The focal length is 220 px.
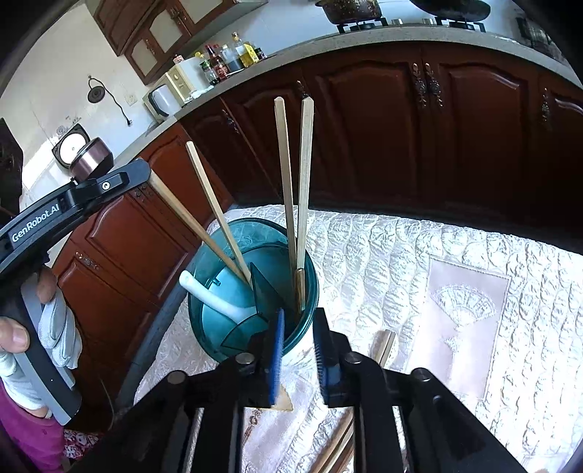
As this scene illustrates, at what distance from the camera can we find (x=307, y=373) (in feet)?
0.770

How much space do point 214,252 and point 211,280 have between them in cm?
2.9

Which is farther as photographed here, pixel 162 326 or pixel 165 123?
pixel 162 326

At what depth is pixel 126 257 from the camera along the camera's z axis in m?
0.910

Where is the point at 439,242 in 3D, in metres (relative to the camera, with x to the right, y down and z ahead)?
(0.155, -0.018, 0.204)

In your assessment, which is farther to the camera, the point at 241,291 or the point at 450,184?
the point at 450,184

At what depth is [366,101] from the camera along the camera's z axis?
0.573 meters

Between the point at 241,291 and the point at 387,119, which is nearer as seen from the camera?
the point at 241,291

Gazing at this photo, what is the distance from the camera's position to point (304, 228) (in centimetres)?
14.8

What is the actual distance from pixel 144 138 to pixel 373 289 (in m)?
1.227

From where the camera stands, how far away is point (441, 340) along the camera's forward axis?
0.187 m

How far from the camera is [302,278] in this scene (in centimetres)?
17.0

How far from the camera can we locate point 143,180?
130 mm

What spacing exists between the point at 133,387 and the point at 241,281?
1.431m

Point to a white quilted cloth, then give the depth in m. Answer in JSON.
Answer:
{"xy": [401, 255], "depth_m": 0.227}

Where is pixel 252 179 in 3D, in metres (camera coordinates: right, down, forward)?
(-0.229, -0.443, 1.179)

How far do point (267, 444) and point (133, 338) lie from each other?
121.2 cm

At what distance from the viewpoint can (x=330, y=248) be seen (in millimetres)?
275

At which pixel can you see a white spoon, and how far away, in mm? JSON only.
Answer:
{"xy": [213, 298], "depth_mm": 201}

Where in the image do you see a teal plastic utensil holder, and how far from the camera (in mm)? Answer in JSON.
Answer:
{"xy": [233, 324], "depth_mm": 217}
